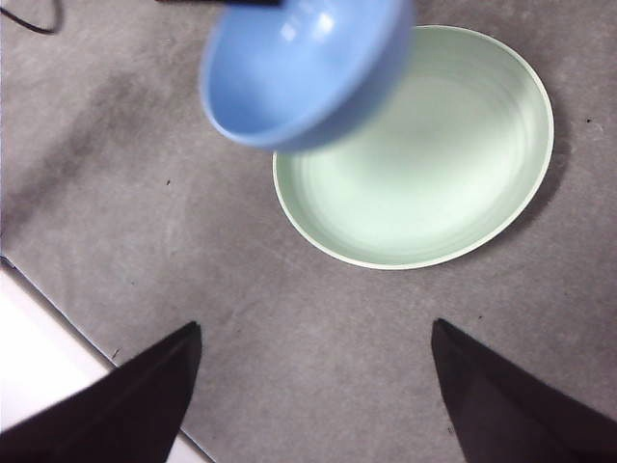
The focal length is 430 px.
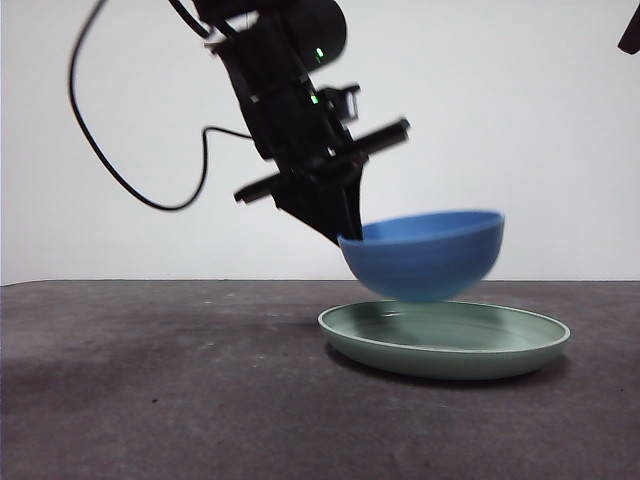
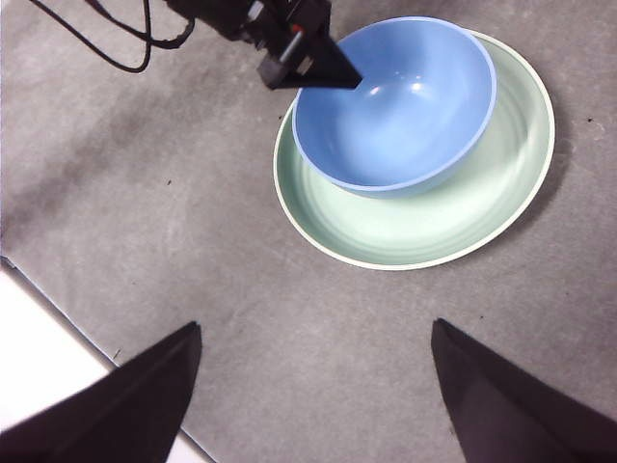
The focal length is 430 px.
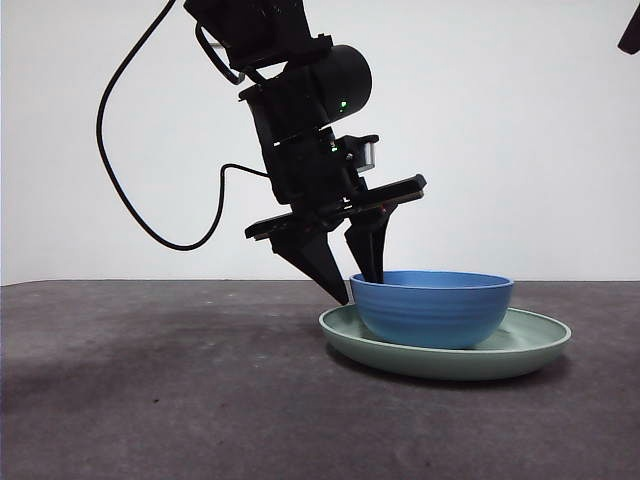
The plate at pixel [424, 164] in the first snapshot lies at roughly 33 cm from the camera.
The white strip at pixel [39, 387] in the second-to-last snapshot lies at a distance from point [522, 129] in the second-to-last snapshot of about 44 cm.
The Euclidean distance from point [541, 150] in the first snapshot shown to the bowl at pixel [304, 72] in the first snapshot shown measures 17 cm.
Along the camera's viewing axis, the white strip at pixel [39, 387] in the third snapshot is 37 cm out.
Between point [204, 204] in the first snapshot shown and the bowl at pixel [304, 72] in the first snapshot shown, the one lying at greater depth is point [204, 204] in the first snapshot shown.
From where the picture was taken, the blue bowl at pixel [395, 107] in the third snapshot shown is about 35 cm away.
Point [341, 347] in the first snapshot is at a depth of 30 cm.
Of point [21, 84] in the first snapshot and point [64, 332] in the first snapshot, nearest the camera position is point [64, 332] in the first snapshot.
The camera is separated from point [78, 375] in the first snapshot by 36 cm.
